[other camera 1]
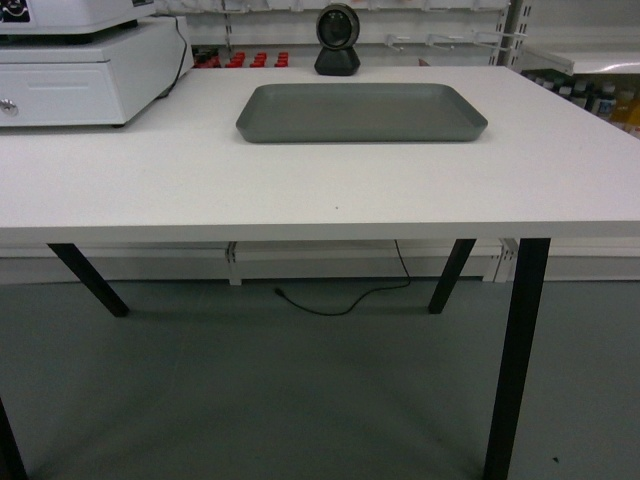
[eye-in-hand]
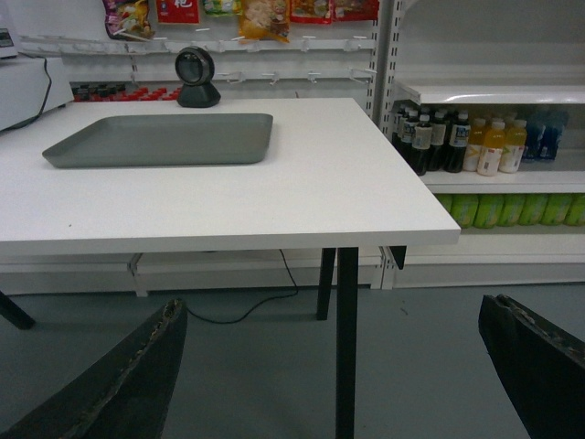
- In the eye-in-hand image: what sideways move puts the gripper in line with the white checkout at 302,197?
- 0.011 m to the left or so.
